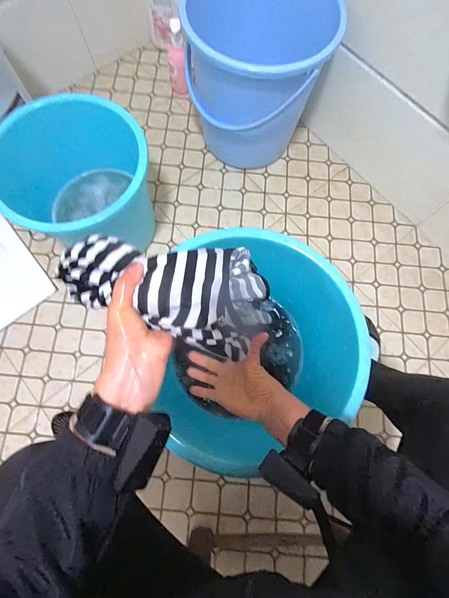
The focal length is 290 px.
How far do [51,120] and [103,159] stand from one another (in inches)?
5.66

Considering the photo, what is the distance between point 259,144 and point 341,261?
45.3cm

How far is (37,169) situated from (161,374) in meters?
0.69

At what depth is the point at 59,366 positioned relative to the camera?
2.660 ft

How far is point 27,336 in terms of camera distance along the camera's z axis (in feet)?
2.69

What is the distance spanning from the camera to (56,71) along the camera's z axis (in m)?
1.00

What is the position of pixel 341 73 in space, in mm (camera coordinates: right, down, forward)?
(327, -631, 798)

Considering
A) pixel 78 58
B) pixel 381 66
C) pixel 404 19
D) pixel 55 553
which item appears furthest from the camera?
pixel 78 58

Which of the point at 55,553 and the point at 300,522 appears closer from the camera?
the point at 55,553

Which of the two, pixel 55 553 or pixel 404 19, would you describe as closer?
pixel 55 553

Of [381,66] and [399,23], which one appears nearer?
[399,23]

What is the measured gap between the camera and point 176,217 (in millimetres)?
916

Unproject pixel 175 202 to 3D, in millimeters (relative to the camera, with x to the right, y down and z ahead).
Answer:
(-158, -315, 930)

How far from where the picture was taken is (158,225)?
2.918 ft

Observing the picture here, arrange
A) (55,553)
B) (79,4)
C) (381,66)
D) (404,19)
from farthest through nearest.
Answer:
(79,4), (381,66), (404,19), (55,553)

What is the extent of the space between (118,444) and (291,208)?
0.85 m

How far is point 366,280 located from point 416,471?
0.67 meters

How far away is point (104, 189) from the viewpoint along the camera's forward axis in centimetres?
80.7

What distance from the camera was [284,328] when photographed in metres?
0.70

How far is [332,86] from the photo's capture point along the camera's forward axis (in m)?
0.85

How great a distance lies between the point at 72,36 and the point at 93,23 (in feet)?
0.28

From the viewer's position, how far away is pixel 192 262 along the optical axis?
1.058 ft

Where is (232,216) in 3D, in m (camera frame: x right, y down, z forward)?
(0.024, -0.264, 0.918)
